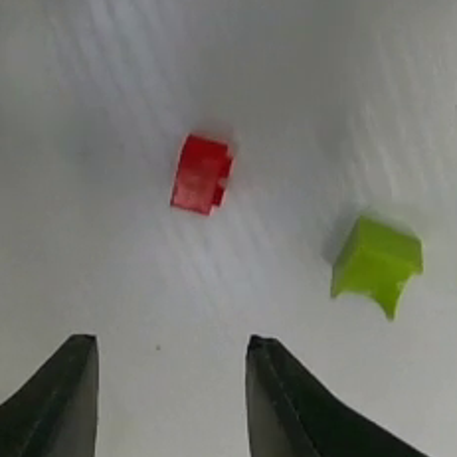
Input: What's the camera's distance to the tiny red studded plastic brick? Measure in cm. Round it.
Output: The depth is 18 centimetres.
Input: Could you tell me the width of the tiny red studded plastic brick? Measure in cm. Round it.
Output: Probably around 1 centimetre.
